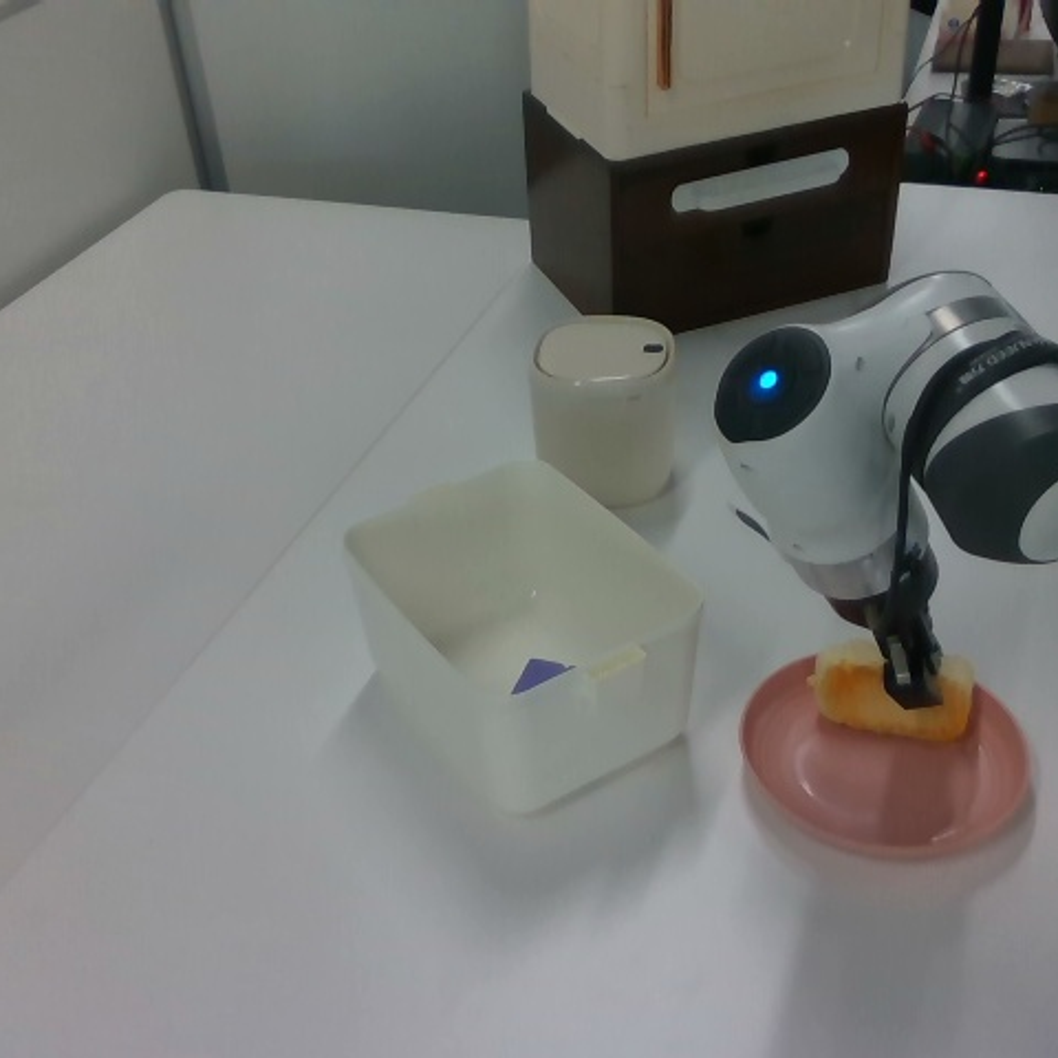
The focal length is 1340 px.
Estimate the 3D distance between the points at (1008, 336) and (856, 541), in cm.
14.3
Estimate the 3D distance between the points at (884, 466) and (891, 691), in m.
0.204
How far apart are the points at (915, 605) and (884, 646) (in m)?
0.043
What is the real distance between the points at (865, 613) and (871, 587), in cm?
4.6
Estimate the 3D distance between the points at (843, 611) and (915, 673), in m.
0.070
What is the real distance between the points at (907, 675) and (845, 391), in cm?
26.1
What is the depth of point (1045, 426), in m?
0.658
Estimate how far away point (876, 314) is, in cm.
73.0
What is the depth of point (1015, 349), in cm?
69.6
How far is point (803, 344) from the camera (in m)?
0.710
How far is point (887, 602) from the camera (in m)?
0.838
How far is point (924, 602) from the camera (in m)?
0.857
